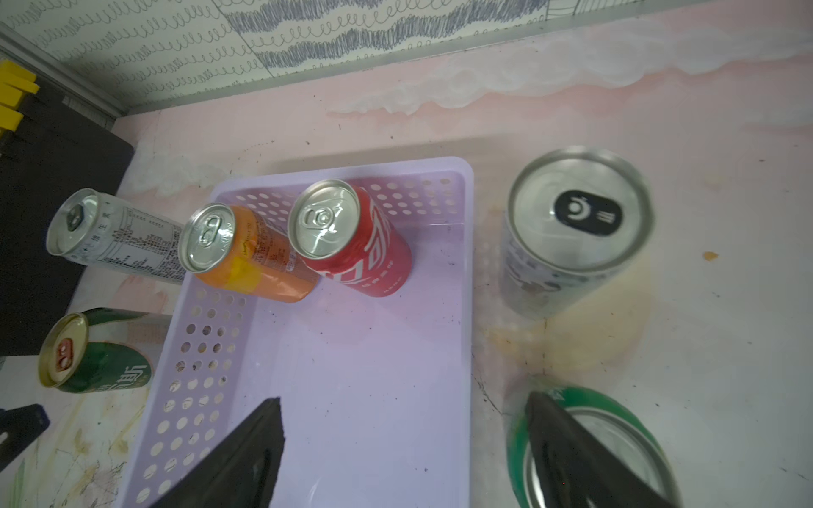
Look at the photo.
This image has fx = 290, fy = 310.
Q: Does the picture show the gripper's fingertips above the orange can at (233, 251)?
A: No.
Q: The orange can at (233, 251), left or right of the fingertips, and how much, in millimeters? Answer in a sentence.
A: The lateral move that lines the hand up with the orange can at (233, 251) is 128 millimeters to the left.
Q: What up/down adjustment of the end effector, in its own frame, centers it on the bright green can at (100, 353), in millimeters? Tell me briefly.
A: Move 87 millimeters down.
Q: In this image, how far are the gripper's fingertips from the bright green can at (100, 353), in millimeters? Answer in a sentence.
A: The gap between the jaw tips and the bright green can at (100, 353) is about 283 millimeters.
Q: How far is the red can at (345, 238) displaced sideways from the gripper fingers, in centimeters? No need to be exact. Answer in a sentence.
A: The side offset from the fingertips to the red can at (345, 238) works out to 4 centimeters to the left.
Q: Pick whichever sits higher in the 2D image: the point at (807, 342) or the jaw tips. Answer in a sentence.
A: In the 2D image, the point at (807, 342) appears higher than the jaw tips.
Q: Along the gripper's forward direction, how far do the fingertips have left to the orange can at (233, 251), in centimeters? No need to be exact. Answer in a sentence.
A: The approach-axis offset between the TCP and the orange can at (233, 251) is 13 centimeters.
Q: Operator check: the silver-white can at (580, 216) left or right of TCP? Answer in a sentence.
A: To center on the silver-white can at (580, 216), the arm must translate right.
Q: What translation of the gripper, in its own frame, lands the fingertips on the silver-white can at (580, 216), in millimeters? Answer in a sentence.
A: Move 72 millimeters to the right, 47 millimeters up and 48 millimeters forward.
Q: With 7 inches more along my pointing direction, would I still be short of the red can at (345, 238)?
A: No.
